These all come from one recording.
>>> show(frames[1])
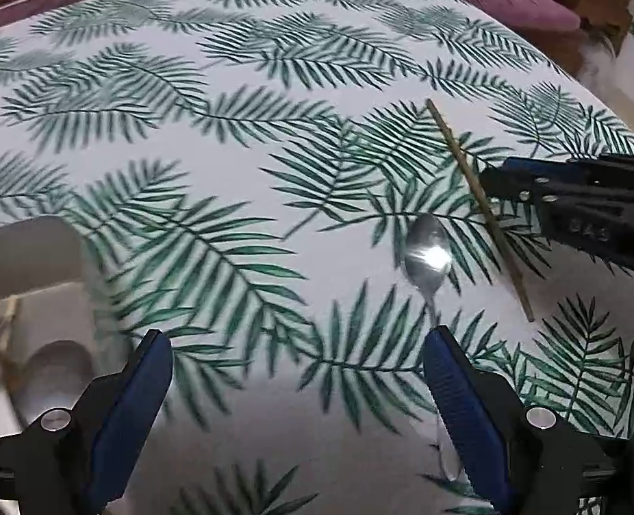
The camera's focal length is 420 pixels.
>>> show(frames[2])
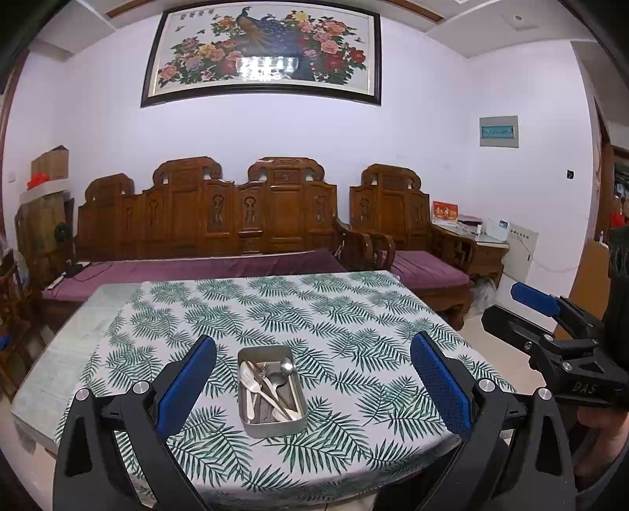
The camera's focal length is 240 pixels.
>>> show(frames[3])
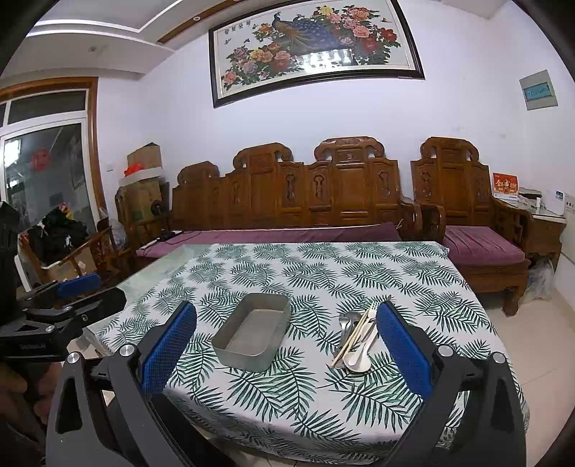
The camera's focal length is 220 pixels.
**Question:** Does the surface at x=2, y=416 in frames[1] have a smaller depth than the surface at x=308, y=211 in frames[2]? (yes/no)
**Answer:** Yes

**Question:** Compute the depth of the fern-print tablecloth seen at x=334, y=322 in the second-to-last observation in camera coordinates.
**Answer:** 28.5 in

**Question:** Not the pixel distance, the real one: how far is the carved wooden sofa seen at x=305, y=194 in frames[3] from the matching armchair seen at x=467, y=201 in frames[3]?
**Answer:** 50.2 in

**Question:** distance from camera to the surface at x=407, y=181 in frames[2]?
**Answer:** 68.7 in

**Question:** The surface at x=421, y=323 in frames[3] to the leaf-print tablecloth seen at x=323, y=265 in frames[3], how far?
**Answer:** 16.7 in

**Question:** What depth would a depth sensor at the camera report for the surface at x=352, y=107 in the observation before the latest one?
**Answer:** 58.9 in

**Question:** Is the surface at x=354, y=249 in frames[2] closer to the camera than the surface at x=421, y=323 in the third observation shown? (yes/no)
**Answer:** No

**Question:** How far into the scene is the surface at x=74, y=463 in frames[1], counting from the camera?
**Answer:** 2.6 in

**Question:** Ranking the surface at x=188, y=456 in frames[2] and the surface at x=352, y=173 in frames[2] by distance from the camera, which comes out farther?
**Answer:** The surface at x=352, y=173 in frames[2]

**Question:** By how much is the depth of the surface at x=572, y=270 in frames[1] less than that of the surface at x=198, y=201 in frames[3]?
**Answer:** 68.6 in

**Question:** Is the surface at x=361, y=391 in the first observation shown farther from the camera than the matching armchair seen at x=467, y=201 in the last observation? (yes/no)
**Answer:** No

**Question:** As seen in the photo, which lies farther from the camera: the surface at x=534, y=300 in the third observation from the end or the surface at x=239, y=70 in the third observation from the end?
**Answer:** The surface at x=239, y=70 in the third observation from the end

